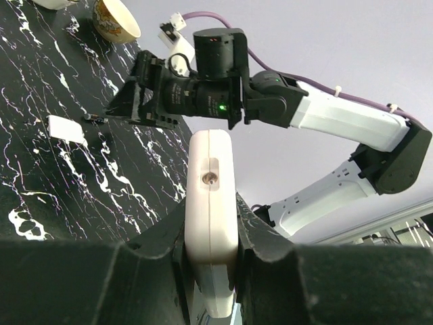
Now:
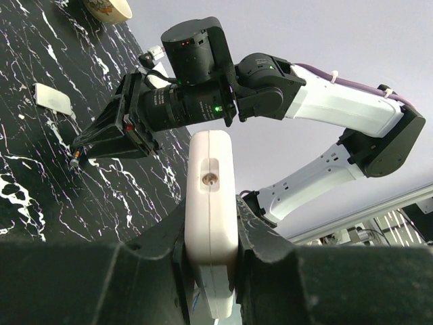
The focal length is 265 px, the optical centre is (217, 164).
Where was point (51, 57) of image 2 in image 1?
[63, 86]
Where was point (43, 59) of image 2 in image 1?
[56, 89]
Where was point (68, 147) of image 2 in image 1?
[81, 176]
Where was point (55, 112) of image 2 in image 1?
[68, 142]
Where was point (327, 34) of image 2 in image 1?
[337, 43]
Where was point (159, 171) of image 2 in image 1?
[169, 189]
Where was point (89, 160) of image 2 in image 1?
[101, 186]
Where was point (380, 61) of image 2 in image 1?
[393, 69]
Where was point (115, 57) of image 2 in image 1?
[125, 76]
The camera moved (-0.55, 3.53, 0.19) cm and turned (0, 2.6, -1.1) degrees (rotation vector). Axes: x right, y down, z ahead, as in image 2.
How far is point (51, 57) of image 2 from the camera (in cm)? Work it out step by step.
Same point in image 1: (63, 86)
Lens distortion: small
With the camera's turn undone = (63, 86) rotated by (0, -2.6, 1.1) degrees = (48, 81)
Parallax in y = 81 - 57 = 24 px
Pixels from centre = 81 - 164 = -83 px
Depth = (focal length * move down - pixels from centre * move ahead) / parallax = (265 * 3.53 - (-83) * 0.19) / 24 = (935.45 - (-15.77)) / 24 = 951.22 / 24 = 39.6 cm
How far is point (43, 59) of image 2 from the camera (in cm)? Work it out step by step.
Same point in image 1: (56, 89)
Lens distortion: small
With the camera's turn undone = (56, 89) rotated by (0, -2.6, 1.1) degrees = (41, 84)
Parallax in y = 84 - 59 = 25 px
Pixels from centre = 84 - 164 = -80 px
Depth = (focal length * move down - pixels from centre * move ahead) / parallax = (265 * 3.53 - (-80) * 0.19) / 25 = (935.45 - (-15.2)) / 25 = 950.65 / 25 = 38.0 cm
